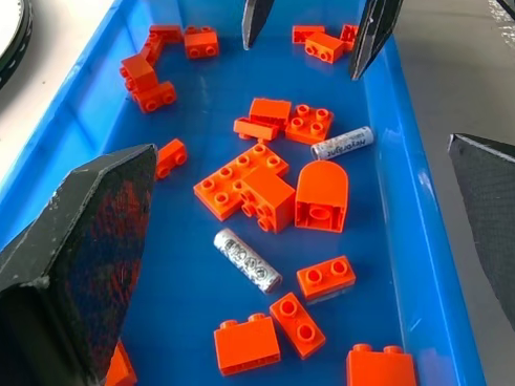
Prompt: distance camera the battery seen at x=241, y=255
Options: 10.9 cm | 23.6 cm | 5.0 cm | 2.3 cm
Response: 23.6 cm

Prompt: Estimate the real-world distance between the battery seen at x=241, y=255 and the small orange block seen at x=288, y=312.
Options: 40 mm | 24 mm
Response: 40 mm

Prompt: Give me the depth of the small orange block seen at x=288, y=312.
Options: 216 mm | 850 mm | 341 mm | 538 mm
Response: 216 mm

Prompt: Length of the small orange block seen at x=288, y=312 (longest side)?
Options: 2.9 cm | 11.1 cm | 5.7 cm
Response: 2.9 cm

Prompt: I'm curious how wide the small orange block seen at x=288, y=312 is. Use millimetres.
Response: 14 mm

